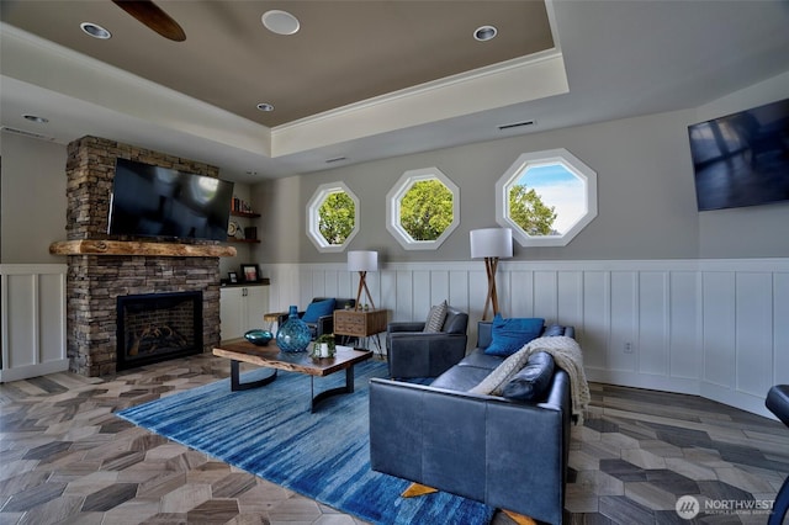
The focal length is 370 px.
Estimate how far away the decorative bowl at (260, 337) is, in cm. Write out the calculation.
Edges: (244, 333), (272, 339)
True span ≈ 28.6 cm
Span in the image = √((272 - 244)² + (339 - 333)²) = 29 px
Depth = focal length × true span / span in the image = 370 × 28.6 / 29 = 364.9 cm
